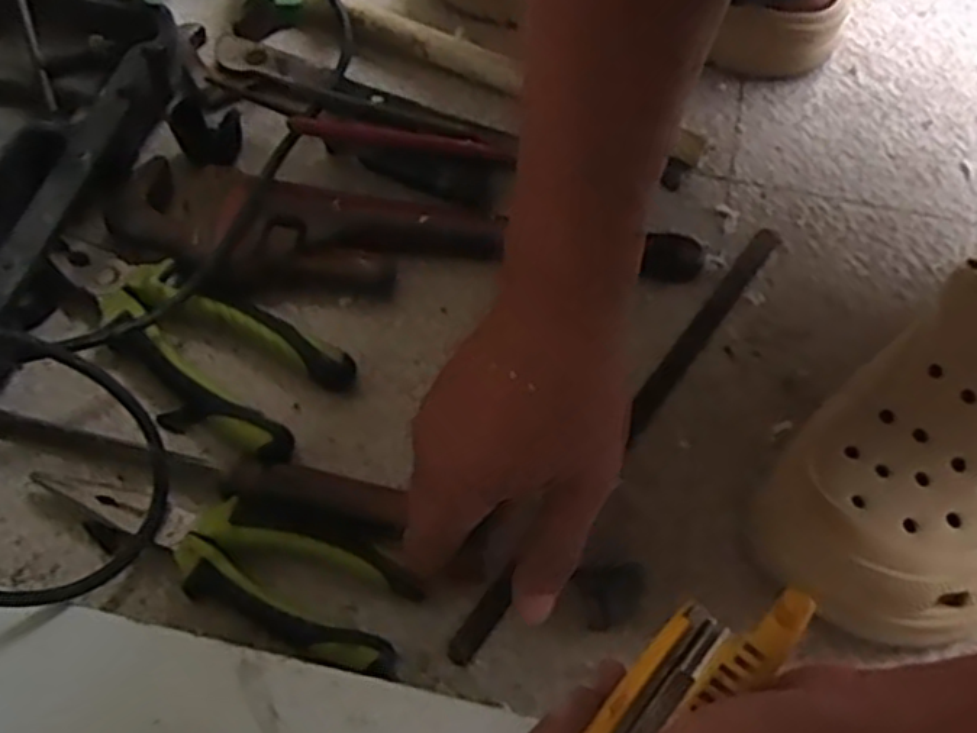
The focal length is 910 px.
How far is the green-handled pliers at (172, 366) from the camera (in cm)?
47.7
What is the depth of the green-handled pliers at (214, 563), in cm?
42.3
